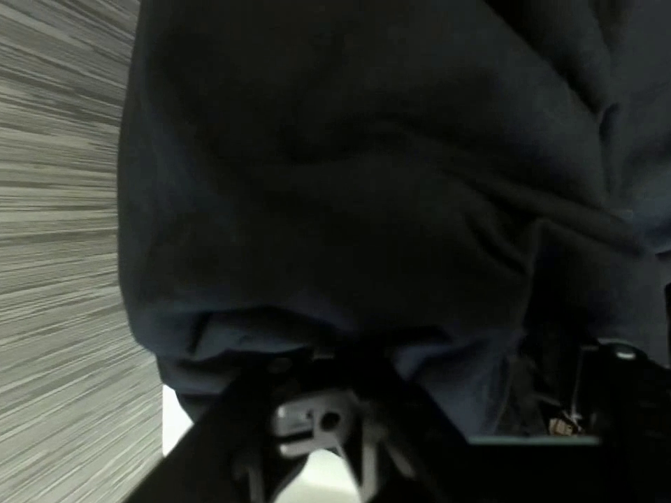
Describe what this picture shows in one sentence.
A large piece of dark, wrinkled fabric fills most of the view, with a streaked grey surface on the left and parts of a gripper at the bottom.
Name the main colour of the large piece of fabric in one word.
Black
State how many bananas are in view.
There are none.
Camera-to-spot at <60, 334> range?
Looks like 20.5 inches.
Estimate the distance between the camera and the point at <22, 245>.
I'd say 17.9 inches.
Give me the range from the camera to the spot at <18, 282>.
18.0 inches.
